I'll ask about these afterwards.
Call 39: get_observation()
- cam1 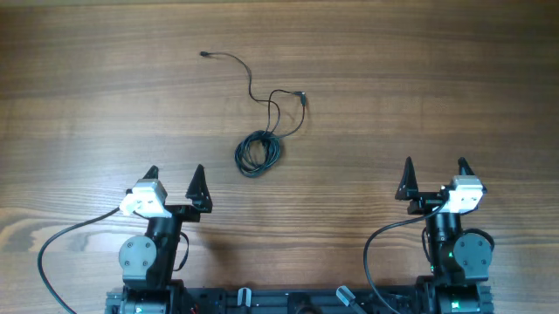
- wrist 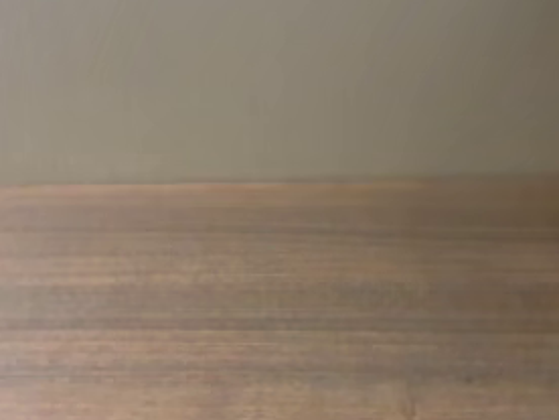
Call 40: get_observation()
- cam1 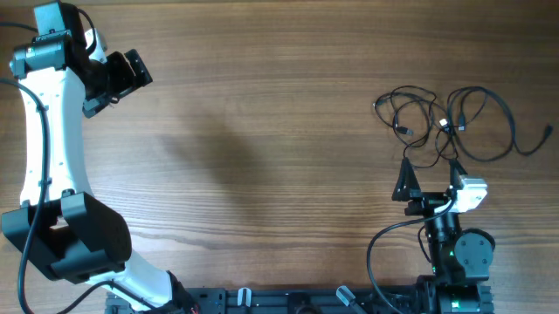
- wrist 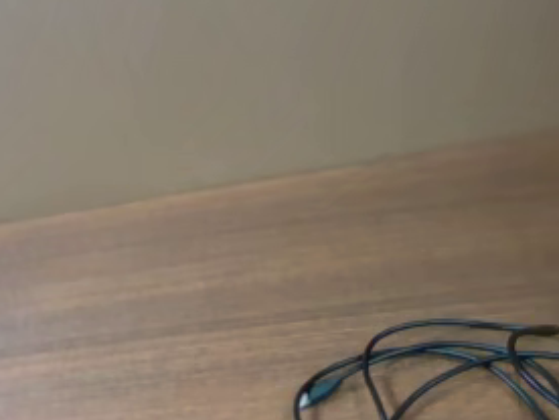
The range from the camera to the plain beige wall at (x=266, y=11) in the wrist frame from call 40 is 22.3 in.
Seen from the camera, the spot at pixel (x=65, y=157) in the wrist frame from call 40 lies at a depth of 25.6 in.
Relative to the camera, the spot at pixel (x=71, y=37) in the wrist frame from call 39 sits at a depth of 22.8 in.
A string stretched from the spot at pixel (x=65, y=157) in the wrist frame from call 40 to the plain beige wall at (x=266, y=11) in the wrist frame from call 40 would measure 9.7 in.
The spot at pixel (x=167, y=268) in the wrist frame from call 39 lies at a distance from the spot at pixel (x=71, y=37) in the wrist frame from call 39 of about 9.2 in.
